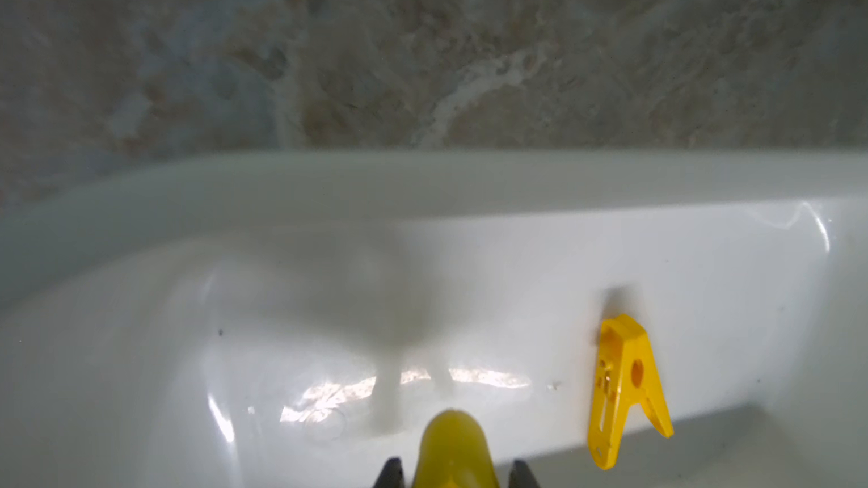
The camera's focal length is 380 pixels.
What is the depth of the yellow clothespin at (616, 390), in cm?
13.4
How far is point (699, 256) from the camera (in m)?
0.136
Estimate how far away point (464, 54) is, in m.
0.097
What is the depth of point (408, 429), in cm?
13.0
